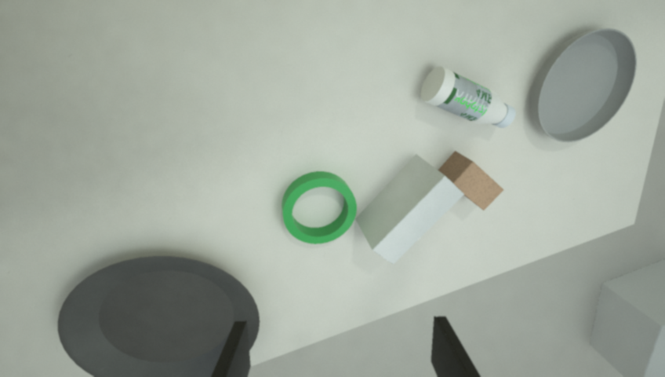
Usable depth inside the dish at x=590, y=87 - 2.0 cm
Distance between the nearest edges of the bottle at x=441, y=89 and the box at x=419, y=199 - 6.7 cm
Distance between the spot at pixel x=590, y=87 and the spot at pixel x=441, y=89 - 26.0 cm
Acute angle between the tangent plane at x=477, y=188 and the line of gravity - 90°
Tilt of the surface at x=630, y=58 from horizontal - 81°
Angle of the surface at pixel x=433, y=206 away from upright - 90°
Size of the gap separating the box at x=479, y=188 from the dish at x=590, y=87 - 9.6 cm
